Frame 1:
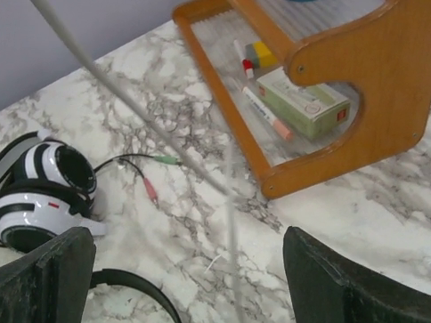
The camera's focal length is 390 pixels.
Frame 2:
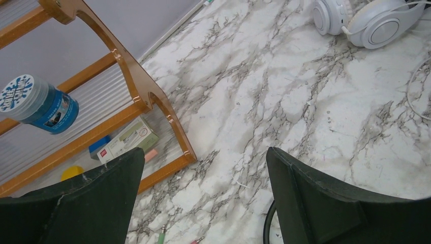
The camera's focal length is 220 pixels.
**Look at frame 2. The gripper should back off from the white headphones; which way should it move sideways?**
left

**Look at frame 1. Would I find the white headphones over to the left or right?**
left

